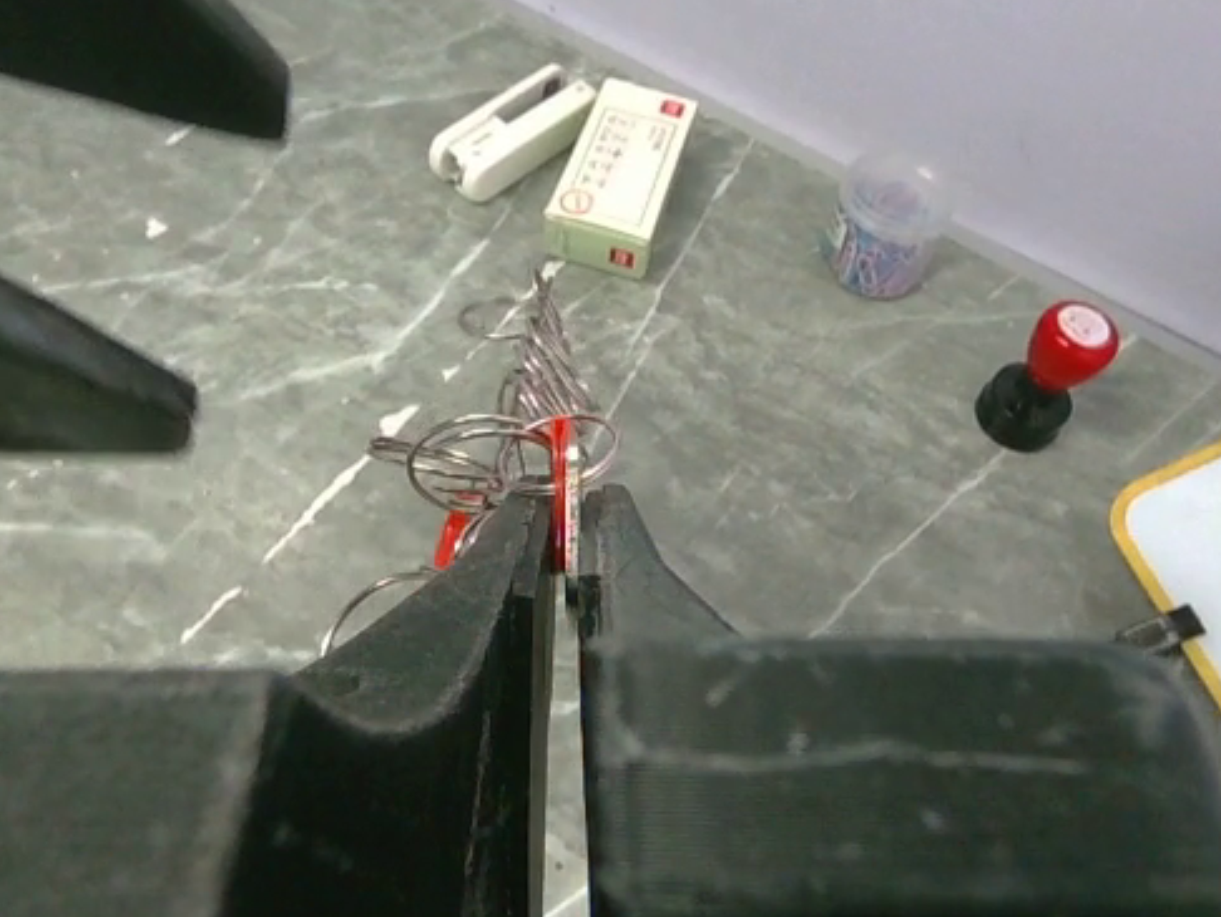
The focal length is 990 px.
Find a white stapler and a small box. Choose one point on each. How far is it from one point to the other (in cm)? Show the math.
White stapler: pixel (531, 124), depth ≈ 54.6 cm
Small box: pixel (609, 199), depth ≈ 50.8 cm
Offset across the image ≈ 6.5 cm
Depth offset = 54.6 - 50.8 = 3.8 cm
Distance = √(offset across the image² + depth offset²) = √(6.5² + 3.8²) = 7.5 cm
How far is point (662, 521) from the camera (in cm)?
44.3
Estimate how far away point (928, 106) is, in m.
0.561
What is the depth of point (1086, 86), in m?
0.503
